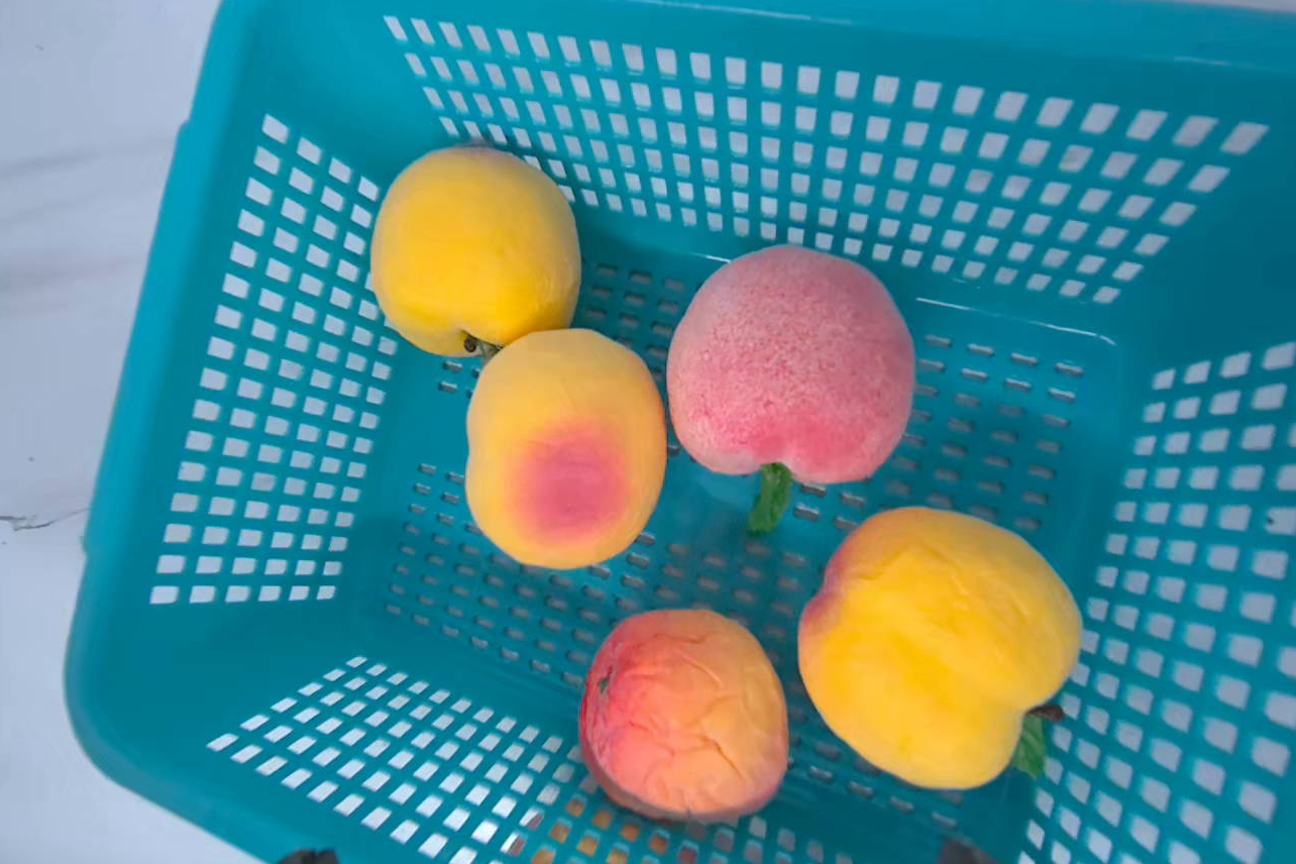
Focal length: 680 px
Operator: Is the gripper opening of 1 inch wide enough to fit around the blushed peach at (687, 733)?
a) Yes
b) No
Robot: b) No
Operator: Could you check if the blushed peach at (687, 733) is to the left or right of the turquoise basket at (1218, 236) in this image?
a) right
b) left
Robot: b) left
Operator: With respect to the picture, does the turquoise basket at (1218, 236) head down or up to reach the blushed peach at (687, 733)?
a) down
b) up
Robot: a) down
